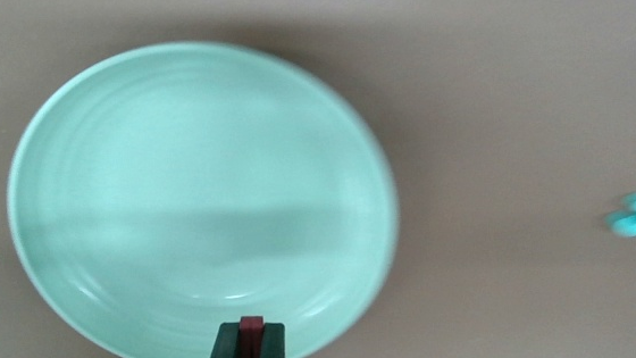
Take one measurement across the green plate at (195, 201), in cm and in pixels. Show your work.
Real size ~ 19.3 cm
Opposite edges: (8, 220), (394, 189)
Size in the image = sqrt((394 - 8)**2 + (220 - 189)**2) = 387 px
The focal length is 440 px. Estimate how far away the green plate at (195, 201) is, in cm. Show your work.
Distance = focal length * real size / size in the image = 440 * 19.3 / 387 = 21.9 cm
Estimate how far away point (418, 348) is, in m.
0.30
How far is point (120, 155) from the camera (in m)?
0.23
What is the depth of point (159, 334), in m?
0.27
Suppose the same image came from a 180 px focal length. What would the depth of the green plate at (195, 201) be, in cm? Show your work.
Distance = focal length * real size / size in the image = 180 * 19.3 / 387 = 9.0 cm
